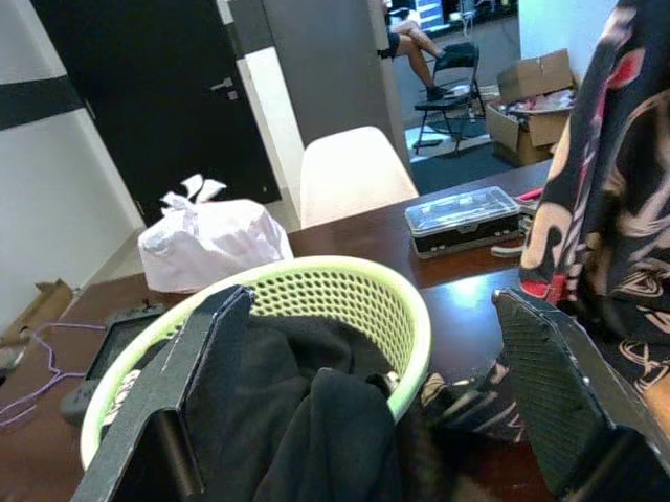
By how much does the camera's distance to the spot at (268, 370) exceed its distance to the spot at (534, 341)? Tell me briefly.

Just about 19.9 cm.

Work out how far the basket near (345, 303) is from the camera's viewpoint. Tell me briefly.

I'd estimate 49.6 cm.

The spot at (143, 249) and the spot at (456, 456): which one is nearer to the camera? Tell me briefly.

The spot at (456, 456), by the look of it.

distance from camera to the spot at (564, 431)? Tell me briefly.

Approximately 7.7 cm.

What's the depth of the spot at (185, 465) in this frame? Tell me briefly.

Its depth is about 7.1 cm.

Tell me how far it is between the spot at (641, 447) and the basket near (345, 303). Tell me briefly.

The distance is about 43.6 cm.

